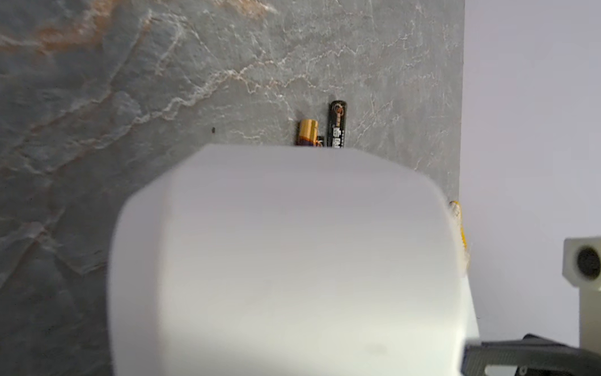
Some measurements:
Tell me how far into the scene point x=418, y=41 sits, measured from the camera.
Approx. 41.4 cm.
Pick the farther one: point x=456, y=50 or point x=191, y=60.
Point x=456, y=50.
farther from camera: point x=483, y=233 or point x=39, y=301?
Point x=483, y=233.
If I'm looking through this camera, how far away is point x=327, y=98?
Approx. 24.5 cm.
